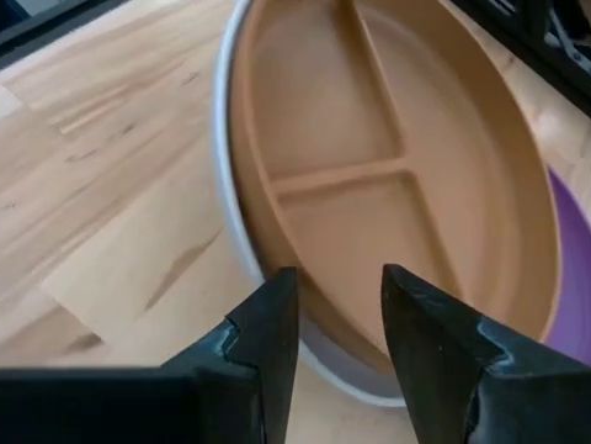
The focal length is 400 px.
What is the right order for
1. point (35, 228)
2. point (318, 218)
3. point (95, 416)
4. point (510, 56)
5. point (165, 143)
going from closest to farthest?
point (95, 416) → point (318, 218) → point (35, 228) → point (165, 143) → point (510, 56)

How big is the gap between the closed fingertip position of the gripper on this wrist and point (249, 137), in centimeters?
4.8

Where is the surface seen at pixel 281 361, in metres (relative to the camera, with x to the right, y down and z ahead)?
(-0.003, 0.030, 0.086)

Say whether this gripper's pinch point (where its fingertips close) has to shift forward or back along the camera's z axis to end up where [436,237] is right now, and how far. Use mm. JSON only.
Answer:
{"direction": "forward", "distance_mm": 62}

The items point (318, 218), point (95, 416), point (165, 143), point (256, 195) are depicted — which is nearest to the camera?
point (95, 416)

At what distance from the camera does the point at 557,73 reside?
1.164ft

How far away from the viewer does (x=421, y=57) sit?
0.656ft

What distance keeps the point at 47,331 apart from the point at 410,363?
0.509 feet

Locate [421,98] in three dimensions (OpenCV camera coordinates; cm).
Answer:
(6.2, -6.1, 19.5)

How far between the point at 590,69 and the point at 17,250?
44.2 centimetres

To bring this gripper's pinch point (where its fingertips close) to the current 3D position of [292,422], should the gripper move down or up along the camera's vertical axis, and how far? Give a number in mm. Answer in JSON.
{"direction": "down", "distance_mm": 74}

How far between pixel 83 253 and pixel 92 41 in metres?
0.128

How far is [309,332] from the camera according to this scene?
4.73 inches

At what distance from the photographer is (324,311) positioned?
115 millimetres

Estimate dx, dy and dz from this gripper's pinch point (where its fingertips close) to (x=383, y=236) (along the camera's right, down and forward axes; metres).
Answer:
(0.024, -0.013, 0.050)

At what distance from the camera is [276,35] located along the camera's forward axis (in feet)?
0.504

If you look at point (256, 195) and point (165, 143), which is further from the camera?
point (165, 143)

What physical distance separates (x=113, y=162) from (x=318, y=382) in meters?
0.151

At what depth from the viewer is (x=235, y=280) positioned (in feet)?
0.664

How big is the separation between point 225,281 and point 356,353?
9.5 centimetres

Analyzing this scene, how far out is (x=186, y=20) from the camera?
25.7 cm

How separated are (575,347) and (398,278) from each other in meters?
0.224

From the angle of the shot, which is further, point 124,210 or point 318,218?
point 124,210

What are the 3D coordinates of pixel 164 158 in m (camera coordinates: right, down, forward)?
(-0.070, -0.034, 0.216)

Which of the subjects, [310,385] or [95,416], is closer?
[95,416]

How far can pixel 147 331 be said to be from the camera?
0.180 m

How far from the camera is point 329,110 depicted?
16.4cm
